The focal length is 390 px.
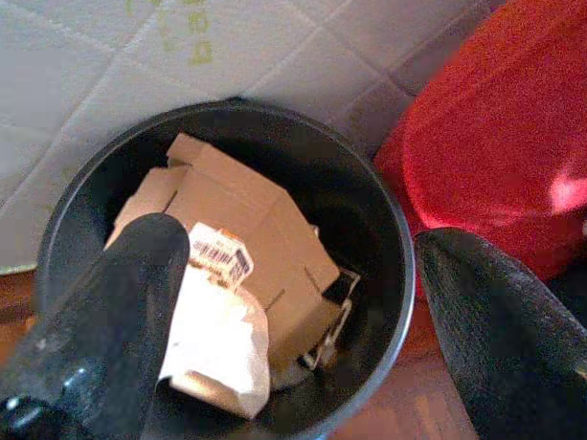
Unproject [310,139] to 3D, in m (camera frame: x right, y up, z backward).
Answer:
(0.016, 0.077, -0.367)

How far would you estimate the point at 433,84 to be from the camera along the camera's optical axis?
0.30 metres

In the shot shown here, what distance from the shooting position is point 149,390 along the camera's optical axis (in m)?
0.07

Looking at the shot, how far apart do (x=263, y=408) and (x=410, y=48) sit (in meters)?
0.35

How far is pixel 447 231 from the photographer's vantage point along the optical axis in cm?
9.4

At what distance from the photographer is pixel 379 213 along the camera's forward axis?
35.2 cm

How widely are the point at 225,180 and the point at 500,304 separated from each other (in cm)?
35.4

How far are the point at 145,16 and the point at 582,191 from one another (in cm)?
31.1

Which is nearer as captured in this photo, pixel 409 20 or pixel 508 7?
pixel 508 7

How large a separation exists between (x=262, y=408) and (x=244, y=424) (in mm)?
29

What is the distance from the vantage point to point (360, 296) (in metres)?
0.39

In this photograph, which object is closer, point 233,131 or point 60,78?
point 60,78

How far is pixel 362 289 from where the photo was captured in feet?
1.27

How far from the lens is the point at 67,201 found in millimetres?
308

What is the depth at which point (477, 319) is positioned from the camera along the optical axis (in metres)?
0.07

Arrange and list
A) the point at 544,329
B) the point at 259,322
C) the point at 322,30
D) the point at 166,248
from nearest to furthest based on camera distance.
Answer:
the point at 544,329, the point at 166,248, the point at 322,30, the point at 259,322

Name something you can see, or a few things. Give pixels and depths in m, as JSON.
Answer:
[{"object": "barcode label", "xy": [225, 258], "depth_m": 0.452}, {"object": "black waste bin", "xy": [387, 230], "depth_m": 0.345}]

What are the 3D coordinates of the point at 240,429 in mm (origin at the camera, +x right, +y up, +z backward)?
(-42, -167, -308)
